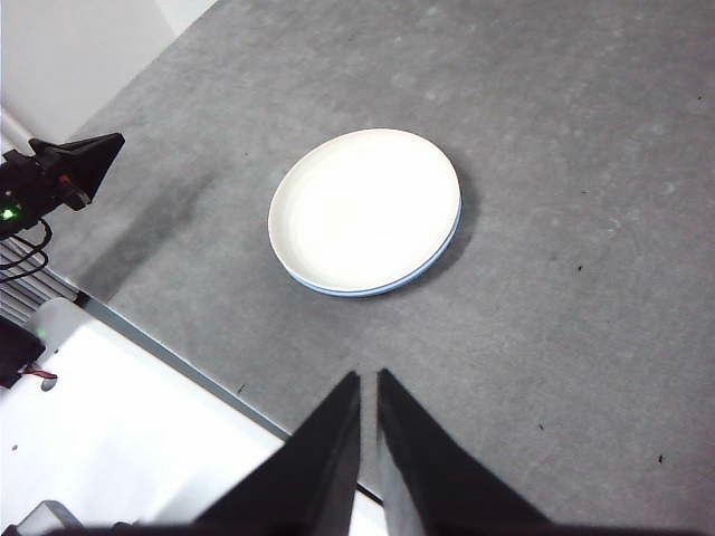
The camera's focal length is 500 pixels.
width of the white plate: 198 millimeters
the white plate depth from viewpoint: 535 millimeters
